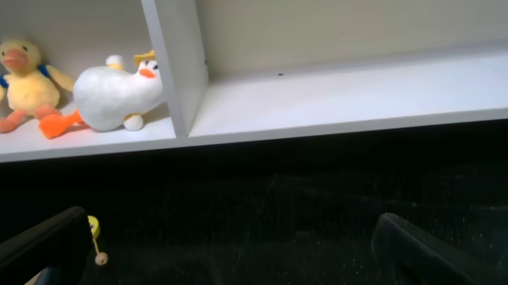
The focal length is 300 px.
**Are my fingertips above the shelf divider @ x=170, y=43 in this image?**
No.

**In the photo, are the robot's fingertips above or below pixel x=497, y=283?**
Above.

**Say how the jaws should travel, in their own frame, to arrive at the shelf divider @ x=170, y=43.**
Left 6.5 cm, up 0.4 cm, forward 21.9 cm.

